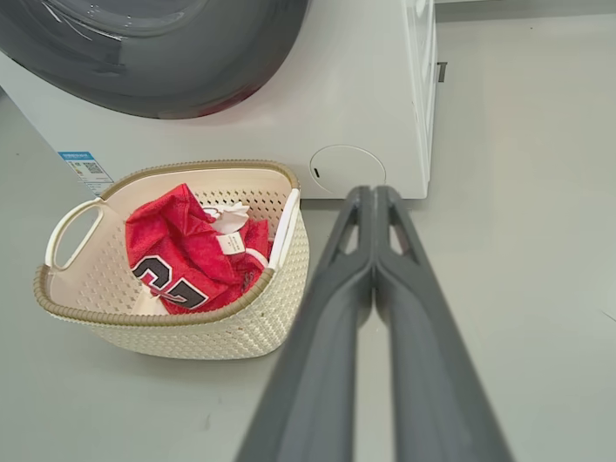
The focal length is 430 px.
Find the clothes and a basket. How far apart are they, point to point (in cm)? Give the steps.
Clothes: at (182, 261), depth ≈ 47.9 cm
Basket: at (192, 334), depth ≈ 45.2 cm
Difference across the image ≈ 7.7 cm
Depth difference = 47.9 - 45.2 = 2.7 cm
Total distance = sqrt(difference across the image^2 + depth difference^2) = sqrt(7.7^2 + 2.7^2) = 8.2 cm
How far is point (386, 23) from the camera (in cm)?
43.6
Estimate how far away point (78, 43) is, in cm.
48.5
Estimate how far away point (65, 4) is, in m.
0.49
